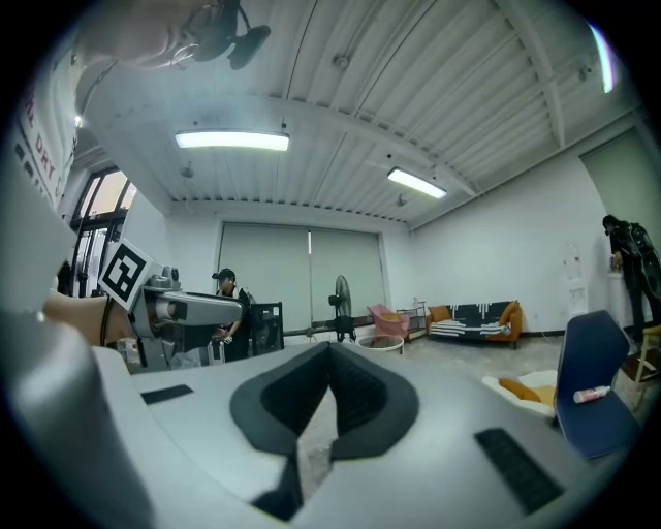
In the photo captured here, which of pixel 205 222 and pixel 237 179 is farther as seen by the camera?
pixel 205 222

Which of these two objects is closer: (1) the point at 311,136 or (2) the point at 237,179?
(1) the point at 311,136

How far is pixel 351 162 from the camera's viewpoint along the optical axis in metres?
2.012

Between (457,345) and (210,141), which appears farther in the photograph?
(457,345)

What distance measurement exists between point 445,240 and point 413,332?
2.249m

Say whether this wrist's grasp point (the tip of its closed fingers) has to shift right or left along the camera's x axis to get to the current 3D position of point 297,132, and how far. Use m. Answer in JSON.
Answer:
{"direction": "left", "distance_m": 0.408}

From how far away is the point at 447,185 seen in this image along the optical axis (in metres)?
2.407

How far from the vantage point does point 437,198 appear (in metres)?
2.883

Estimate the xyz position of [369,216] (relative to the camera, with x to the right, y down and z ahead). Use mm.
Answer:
(887, -1184, 3657)

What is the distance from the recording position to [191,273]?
213.7 cm

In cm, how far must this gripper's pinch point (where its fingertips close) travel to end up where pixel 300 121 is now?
208.8

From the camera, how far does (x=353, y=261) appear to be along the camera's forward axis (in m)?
3.543

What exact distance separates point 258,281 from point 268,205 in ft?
4.926

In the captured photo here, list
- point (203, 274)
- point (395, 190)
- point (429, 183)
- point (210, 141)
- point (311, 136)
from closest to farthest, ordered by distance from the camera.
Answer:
point (210, 141)
point (311, 136)
point (429, 183)
point (203, 274)
point (395, 190)

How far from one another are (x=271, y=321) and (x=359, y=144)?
8.273 feet

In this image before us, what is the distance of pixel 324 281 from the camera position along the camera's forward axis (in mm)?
3212

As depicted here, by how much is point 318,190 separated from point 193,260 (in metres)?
2.559

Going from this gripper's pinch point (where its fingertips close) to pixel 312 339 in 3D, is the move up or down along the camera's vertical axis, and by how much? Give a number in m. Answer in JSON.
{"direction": "down", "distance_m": 1.326}

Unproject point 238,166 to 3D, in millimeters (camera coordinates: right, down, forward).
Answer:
(-1377, -1420, 1824)

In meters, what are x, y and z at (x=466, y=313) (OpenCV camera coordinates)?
(2.745, 1.009, 2.539)

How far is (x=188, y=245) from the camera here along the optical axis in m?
2.185

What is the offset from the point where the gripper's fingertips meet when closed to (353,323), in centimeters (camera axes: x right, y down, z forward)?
(45.7, 123.9, 313.6)

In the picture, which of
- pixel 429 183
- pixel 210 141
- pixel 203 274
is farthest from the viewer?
pixel 203 274

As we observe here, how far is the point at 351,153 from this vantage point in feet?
6.049

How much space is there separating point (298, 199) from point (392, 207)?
2.066 m

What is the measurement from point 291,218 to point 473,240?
3762mm

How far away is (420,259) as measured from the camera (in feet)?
12.514
